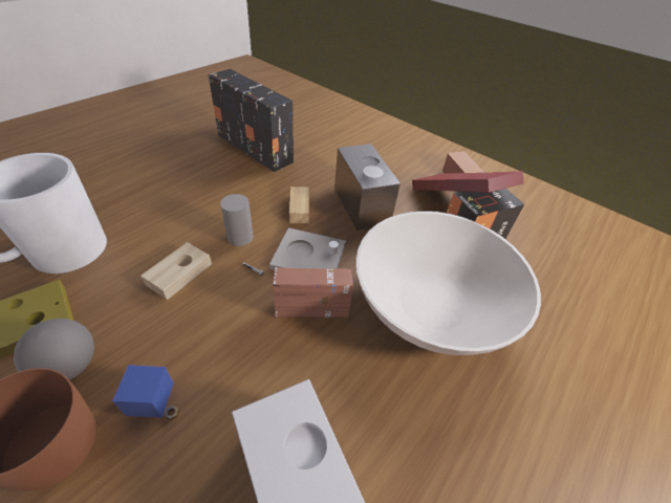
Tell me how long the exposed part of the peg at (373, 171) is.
0.7 centimetres
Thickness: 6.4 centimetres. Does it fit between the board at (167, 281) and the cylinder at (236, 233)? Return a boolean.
false
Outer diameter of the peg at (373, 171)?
2.6 centimetres
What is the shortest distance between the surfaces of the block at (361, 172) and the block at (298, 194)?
4.4 centimetres
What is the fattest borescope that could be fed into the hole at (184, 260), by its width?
1.9 centimetres
